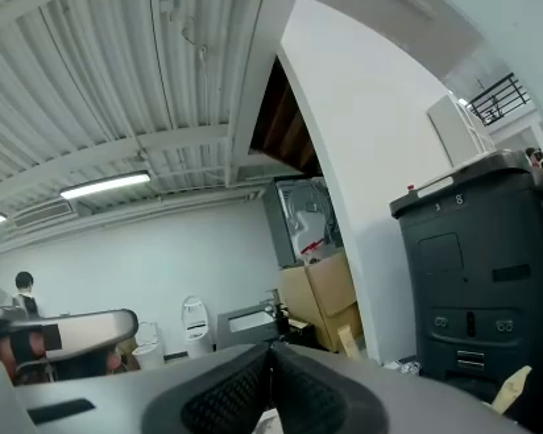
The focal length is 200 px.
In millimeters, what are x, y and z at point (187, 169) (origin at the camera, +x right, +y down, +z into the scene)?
(-1254, -735, 2871)

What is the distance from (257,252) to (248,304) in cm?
91.1

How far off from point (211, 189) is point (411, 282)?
3.386 m

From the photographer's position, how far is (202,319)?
2765mm

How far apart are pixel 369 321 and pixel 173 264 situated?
3102mm

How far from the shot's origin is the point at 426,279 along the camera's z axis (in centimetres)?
59.9

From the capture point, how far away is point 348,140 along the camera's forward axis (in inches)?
40.89

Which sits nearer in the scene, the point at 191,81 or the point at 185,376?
the point at 185,376

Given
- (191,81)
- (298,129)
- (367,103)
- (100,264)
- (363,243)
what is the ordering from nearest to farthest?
(363,243)
(367,103)
(191,81)
(298,129)
(100,264)

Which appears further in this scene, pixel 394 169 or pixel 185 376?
pixel 394 169

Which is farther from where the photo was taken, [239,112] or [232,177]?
[232,177]

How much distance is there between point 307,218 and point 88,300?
3723mm

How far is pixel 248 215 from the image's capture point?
3.673 meters

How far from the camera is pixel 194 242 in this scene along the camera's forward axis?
3.269 m

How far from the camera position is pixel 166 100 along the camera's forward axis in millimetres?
1704

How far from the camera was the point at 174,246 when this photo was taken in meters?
3.158

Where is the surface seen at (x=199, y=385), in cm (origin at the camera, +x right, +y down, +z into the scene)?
(-2.5, 5.7, 5.1)

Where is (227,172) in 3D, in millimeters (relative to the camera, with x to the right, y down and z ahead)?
(-632, -652, 2827)

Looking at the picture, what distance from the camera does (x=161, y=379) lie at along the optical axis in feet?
0.166

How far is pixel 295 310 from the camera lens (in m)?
1.132

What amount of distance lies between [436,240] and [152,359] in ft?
11.226

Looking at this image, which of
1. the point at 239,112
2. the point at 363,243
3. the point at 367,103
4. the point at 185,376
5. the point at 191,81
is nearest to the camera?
the point at 185,376

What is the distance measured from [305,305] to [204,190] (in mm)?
3002
